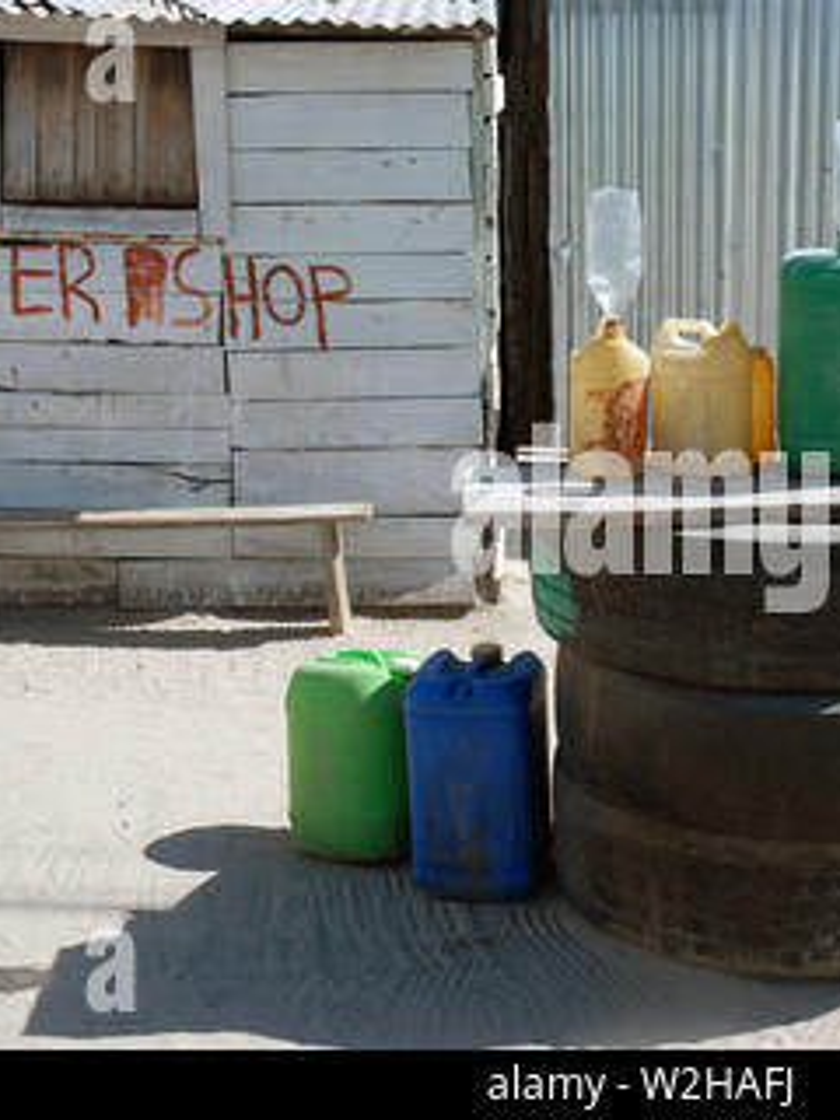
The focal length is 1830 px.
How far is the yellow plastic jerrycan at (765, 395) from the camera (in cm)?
501.6
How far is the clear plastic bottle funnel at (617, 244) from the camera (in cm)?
500.4
